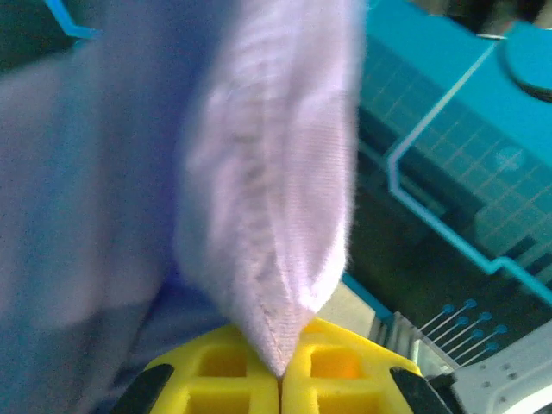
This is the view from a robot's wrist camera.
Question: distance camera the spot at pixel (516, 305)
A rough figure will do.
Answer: 63 centimetres

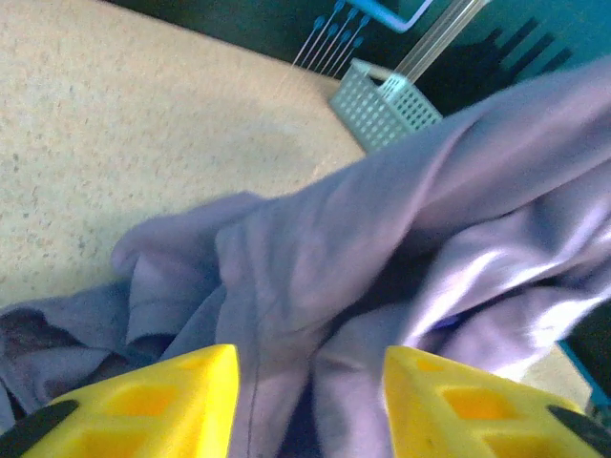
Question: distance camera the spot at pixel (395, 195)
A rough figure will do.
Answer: 12 centimetres

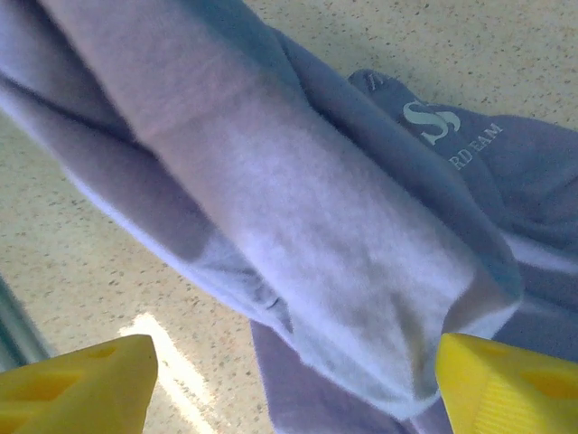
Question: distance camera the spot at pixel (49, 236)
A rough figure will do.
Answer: 31 centimetres

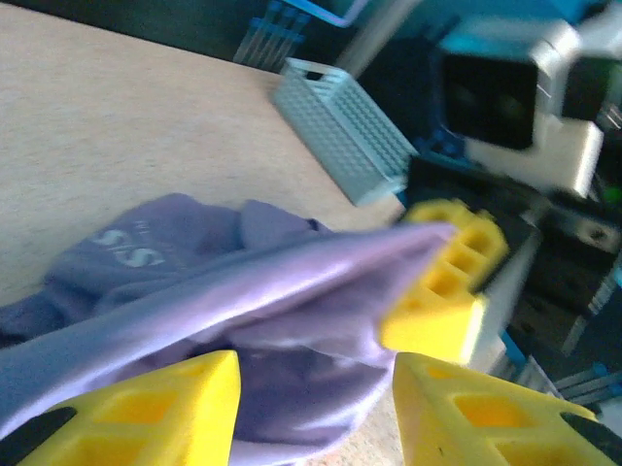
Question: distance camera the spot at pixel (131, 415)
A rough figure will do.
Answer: 7 centimetres

